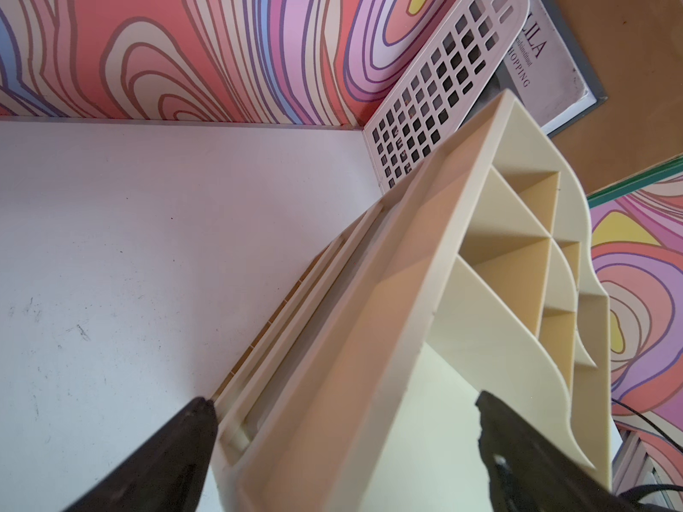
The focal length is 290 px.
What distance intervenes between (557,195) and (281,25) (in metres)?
0.330

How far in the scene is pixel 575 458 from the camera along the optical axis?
0.138m

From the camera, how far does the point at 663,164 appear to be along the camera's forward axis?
245 millimetres

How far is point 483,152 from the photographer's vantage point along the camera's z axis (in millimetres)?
117

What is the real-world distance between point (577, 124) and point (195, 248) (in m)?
0.422

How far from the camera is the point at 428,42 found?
36.9 cm

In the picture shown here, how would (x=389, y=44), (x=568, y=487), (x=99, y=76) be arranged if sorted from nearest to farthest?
(x=568, y=487) < (x=99, y=76) < (x=389, y=44)

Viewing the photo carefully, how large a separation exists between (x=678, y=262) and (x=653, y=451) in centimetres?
39.1

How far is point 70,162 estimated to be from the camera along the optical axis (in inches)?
11.54

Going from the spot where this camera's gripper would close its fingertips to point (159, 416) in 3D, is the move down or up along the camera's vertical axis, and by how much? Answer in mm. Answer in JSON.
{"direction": "down", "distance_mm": 90}

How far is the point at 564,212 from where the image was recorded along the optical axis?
16.8cm

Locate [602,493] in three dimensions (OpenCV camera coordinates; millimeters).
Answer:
(54, 46, 59)

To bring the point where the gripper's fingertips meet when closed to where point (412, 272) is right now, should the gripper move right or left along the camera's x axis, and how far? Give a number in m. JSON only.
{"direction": "right", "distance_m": 0.023}

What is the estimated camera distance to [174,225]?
321 millimetres

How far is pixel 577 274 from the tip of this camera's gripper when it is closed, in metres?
0.152

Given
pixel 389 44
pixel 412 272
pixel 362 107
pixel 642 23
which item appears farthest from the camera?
pixel 362 107

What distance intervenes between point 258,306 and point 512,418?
296 mm

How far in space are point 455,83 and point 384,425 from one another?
38.4 centimetres

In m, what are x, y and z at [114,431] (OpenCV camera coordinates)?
(-0.197, 0.142, 0.251)

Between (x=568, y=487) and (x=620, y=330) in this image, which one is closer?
(x=568, y=487)

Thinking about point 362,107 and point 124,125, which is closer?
point 124,125

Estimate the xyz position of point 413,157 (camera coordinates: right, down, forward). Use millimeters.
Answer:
(106, -137, 420)

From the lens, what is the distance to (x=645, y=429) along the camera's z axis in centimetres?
61.3

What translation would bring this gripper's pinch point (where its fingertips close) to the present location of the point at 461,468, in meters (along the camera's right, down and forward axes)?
(0.063, 0.056, 0.057)

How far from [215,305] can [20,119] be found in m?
0.260

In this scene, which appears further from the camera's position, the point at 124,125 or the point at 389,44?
the point at 389,44

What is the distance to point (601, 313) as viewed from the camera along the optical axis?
0.635 ft
